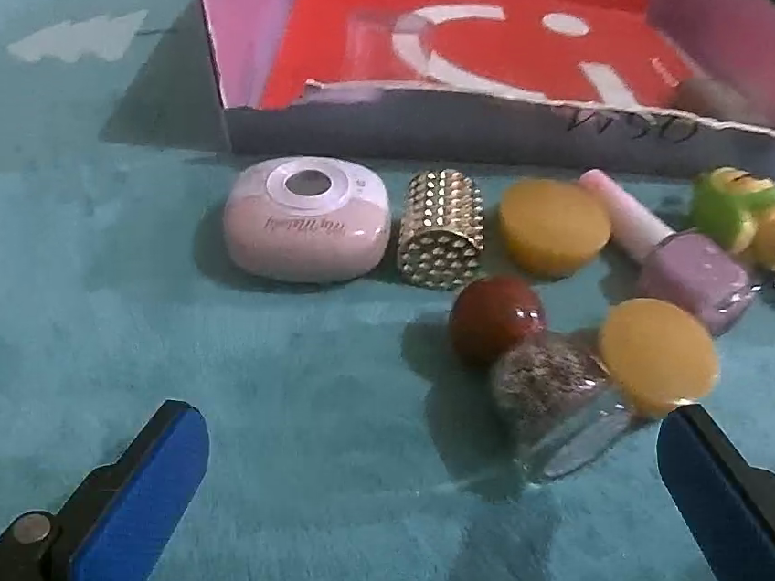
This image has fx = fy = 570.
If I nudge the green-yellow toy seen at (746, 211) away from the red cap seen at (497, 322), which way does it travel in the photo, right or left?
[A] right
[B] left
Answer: A
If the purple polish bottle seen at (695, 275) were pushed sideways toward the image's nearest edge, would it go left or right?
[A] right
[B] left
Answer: A
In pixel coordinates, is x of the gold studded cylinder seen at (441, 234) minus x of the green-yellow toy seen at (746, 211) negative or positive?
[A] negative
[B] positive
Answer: A
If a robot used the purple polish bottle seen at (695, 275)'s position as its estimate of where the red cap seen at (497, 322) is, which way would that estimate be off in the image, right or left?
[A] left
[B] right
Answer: B
